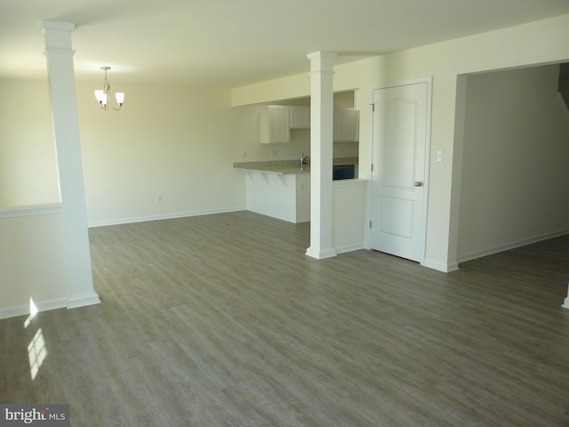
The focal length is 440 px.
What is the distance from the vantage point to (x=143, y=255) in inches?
221

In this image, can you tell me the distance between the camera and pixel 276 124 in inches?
340

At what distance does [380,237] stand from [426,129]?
4.94 feet

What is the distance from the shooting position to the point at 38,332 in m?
3.40

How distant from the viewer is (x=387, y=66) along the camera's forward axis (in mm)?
5195

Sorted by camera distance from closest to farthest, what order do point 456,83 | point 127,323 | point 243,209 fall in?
point 127,323 < point 456,83 < point 243,209

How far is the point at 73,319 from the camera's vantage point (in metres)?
3.63

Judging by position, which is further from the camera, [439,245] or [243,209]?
[243,209]

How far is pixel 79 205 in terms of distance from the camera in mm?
3805

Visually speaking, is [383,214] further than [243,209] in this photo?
No

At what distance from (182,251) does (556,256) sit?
4.69 meters

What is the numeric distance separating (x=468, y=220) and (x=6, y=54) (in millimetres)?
5529

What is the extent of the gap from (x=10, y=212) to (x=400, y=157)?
4012mm

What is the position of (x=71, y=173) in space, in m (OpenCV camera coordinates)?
(-1.82, -0.35, 3.74)

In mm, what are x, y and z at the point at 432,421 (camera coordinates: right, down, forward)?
(771, 1082, 2279)

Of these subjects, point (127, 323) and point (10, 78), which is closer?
point (127, 323)

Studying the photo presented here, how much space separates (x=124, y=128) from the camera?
7.54 m

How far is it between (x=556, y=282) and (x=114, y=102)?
6.89 m

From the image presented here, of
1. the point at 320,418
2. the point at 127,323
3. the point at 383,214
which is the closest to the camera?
the point at 320,418

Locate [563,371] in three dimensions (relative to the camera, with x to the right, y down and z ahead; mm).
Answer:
(1749, 990, 2744)

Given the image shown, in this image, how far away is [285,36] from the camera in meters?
4.20

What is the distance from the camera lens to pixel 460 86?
4.49 meters

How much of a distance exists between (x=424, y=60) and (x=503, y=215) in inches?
87.6
